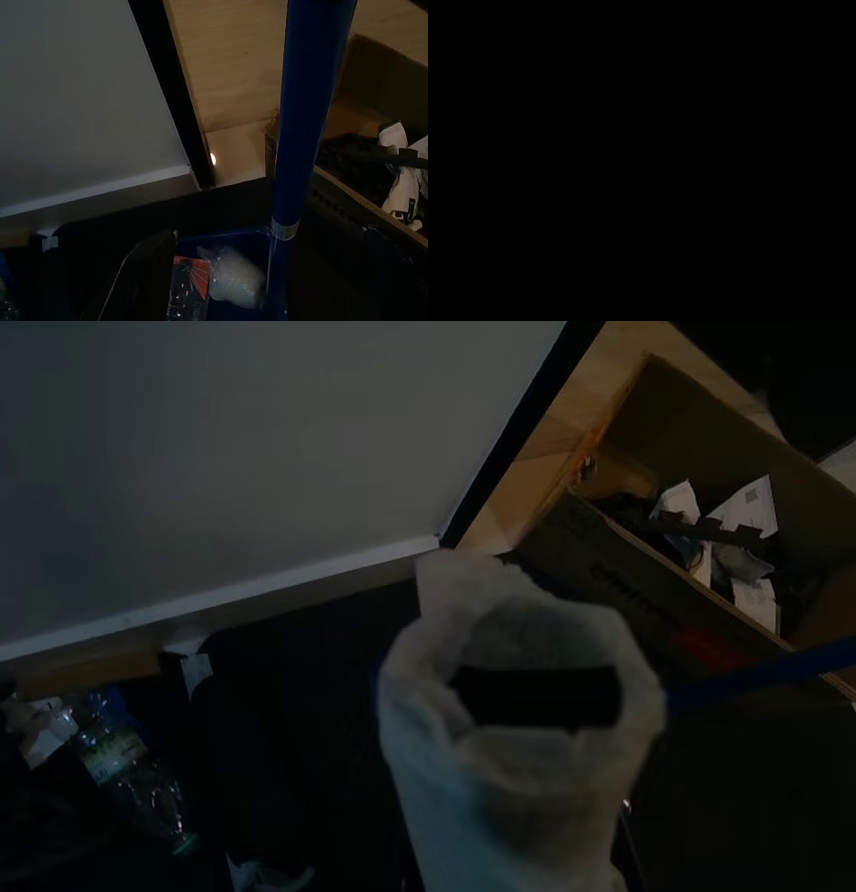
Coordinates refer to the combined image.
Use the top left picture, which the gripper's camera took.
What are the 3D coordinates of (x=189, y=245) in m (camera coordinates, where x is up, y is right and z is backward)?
(-0.142, -0.040, -0.619)

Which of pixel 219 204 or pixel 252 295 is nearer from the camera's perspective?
pixel 252 295

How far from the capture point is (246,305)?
0.581 meters

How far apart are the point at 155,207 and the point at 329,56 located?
63.6cm

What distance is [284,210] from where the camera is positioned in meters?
0.207

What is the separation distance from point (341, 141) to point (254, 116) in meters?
0.197

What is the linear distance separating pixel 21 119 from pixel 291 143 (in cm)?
44.4

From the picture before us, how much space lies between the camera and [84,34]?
404 millimetres

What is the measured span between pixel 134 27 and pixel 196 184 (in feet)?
1.161

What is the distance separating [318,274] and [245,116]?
0.360 metres

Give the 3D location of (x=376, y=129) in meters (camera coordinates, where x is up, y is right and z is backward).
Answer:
(0.064, 0.328, -0.733)

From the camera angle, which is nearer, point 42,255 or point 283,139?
point 283,139

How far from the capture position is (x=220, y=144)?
776mm

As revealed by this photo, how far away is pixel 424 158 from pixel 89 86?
1.711 ft

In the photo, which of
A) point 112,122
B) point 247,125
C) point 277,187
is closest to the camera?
point 277,187

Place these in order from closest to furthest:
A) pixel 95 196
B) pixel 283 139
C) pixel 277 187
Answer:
pixel 283 139 → pixel 277 187 → pixel 95 196

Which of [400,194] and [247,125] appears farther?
[247,125]

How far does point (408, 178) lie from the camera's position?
0.594 metres

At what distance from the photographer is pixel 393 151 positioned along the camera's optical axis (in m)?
0.630

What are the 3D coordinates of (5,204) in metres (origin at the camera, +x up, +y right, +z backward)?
(-0.076, -0.353, -0.655)

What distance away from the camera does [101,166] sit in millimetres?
613

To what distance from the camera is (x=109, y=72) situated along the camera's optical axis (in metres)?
0.453

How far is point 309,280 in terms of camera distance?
610 mm
